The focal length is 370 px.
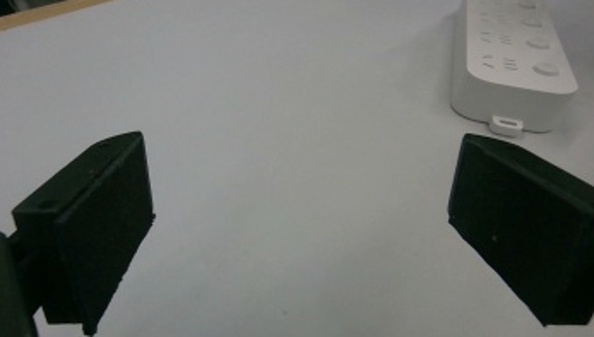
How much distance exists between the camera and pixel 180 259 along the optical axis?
0.593 ft

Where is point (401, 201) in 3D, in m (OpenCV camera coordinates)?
(0.059, 0.018, 0.214)

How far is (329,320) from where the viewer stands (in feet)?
0.529

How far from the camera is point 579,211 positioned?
0.068 metres

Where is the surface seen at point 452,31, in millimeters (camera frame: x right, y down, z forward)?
(157, -139, 385)

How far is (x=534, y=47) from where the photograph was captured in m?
0.291

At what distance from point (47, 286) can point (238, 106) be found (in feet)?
0.733

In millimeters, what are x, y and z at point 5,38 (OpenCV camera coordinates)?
(-293, -131, 354)

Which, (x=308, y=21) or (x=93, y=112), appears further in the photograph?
(x=308, y=21)

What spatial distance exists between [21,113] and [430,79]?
32.2 centimetres

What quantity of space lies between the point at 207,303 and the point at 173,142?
0.120 meters

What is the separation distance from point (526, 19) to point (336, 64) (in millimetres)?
166

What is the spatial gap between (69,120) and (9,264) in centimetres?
24.0

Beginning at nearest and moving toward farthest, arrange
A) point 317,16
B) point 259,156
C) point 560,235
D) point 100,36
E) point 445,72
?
point 560,235 → point 259,156 → point 445,72 → point 100,36 → point 317,16

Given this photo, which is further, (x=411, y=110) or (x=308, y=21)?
(x=308, y=21)

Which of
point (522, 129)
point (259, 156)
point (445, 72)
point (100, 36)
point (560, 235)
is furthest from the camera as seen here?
point (100, 36)

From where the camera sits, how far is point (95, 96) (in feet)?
0.932

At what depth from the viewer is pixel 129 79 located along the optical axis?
11.96 inches

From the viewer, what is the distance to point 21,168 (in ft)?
0.730

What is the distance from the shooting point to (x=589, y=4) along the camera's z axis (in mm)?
447

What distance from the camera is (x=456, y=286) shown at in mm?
176

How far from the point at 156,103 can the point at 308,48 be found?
15.3 centimetres

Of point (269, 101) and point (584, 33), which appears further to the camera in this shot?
point (584, 33)
